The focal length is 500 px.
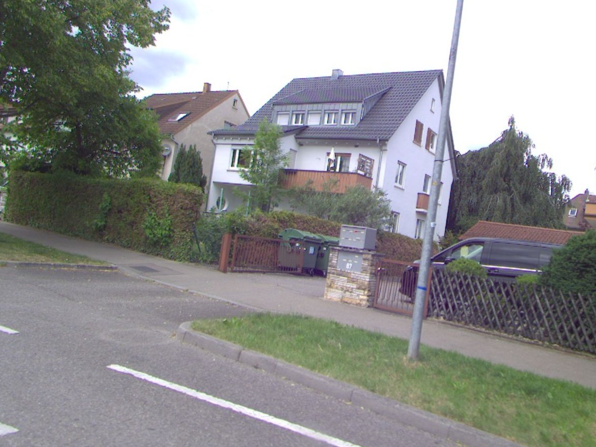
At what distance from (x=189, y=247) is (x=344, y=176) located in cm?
1350

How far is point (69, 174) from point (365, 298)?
13356 mm

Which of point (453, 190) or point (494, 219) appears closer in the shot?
point (494, 219)

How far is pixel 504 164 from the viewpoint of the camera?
3496cm

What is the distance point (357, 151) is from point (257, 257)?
13205mm

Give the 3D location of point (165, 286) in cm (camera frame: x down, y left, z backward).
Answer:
(127, 271, -1084)

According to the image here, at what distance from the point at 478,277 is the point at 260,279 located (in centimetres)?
595

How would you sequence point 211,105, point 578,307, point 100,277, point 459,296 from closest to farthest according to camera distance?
point 578,307
point 459,296
point 100,277
point 211,105

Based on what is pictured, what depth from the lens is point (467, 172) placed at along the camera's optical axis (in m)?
36.2

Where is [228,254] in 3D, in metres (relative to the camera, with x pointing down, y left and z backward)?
(0.77, 1.76, -13.28)

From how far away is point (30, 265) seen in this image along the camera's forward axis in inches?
431

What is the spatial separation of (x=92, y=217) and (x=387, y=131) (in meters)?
15.5

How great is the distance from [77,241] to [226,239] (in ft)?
21.7

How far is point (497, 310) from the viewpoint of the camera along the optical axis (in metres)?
8.59

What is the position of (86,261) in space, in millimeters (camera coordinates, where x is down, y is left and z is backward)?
(870, 4939, -12566)

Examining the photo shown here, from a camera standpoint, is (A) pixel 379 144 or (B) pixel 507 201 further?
(B) pixel 507 201

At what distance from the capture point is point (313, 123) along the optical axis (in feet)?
101

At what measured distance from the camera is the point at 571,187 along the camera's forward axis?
113 feet

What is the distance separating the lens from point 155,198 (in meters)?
15.1

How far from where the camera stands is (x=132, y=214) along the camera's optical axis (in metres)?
15.8

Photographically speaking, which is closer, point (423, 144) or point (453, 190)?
point (423, 144)

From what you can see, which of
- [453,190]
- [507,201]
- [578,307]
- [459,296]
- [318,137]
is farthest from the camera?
[453,190]

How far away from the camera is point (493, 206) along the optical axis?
34.2 meters
